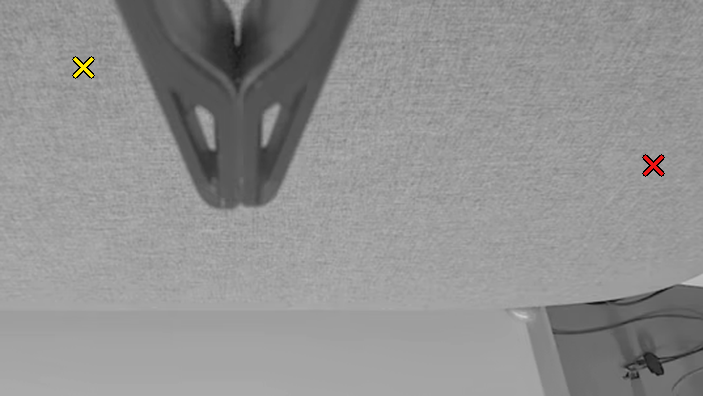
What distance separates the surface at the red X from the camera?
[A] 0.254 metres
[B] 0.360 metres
B
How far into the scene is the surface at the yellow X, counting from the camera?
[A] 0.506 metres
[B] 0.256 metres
B
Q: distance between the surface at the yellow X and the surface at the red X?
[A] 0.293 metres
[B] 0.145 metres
A
